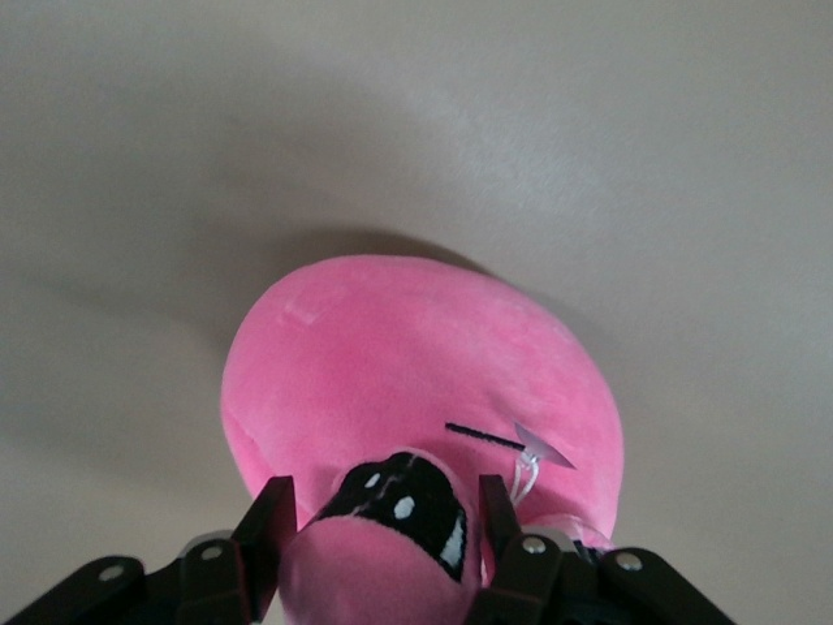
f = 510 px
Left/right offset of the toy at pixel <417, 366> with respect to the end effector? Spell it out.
right by one centimetre
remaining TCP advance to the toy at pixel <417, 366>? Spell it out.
three centimetres
